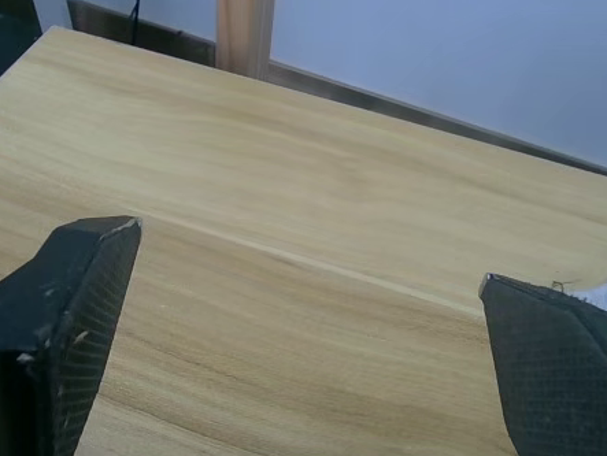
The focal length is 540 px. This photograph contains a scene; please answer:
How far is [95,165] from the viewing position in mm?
272

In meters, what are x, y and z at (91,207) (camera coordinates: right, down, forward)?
(-0.102, -0.010, 0.254)

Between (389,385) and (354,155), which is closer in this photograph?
(389,385)

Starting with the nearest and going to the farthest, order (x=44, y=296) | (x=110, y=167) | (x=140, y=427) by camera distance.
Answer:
1. (x=44, y=296)
2. (x=140, y=427)
3. (x=110, y=167)

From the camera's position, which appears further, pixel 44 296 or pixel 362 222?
pixel 362 222

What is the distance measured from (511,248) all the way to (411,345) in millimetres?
71

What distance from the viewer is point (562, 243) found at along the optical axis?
0.826ft

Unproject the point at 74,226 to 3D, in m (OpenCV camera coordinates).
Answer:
(-0.036, 0.000, 0.083)

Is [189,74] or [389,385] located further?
[189,74]

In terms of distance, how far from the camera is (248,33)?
0.308m

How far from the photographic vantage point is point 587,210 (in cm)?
26.5

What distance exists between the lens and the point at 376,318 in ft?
0.737

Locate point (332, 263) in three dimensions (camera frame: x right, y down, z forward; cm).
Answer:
(1.3, 1.6, 24.2)

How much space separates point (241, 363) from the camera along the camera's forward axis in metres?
0.211

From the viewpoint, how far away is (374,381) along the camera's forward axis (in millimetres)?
207

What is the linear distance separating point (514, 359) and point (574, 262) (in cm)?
17.4

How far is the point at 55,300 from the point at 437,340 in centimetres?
17.8

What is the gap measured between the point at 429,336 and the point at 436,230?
0.056 meters

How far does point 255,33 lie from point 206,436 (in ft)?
0.732

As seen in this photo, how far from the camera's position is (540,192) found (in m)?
0.271

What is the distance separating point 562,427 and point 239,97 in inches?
10.61

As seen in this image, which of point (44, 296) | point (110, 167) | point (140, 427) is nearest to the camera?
point (44, 296)

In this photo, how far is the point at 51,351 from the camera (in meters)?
0.061
